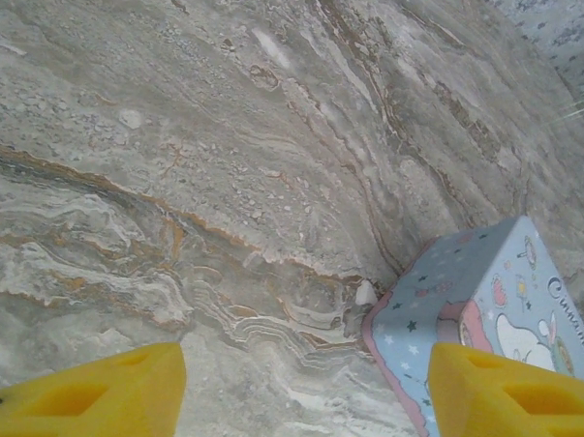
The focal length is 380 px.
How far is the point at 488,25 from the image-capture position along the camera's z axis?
48.8cm

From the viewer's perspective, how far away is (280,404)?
204 millimetres

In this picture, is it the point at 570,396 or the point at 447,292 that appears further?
the point at 447,292

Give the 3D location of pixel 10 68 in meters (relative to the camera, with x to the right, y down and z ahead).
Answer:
(-0.123, -0.066, 0.167)

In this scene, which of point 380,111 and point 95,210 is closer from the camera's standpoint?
point 95,210

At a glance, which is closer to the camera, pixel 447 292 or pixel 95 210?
pixel 95 210

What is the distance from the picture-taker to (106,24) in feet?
0.645

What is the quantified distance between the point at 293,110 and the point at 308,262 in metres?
0.103

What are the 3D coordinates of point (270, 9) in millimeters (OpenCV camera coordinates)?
(-15, -147, 267)

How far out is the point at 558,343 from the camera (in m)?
0.243

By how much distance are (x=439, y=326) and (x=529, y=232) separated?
0.363 feet

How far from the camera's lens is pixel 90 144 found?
179mm

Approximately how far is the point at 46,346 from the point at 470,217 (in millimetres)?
341

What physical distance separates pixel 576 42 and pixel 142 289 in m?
0.748

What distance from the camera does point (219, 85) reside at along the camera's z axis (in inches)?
8.96

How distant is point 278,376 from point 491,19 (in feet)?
1.753

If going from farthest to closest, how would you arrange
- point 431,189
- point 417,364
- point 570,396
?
1. point 431,189
2. point 417,364
3. point 570,396

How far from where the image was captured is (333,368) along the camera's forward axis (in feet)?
0.750

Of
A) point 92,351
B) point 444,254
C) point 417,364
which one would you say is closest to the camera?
point 92,351

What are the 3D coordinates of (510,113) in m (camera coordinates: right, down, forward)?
(0.274, -0.132, 0.467)

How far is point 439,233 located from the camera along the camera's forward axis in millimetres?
322

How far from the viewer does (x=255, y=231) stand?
0.219 m
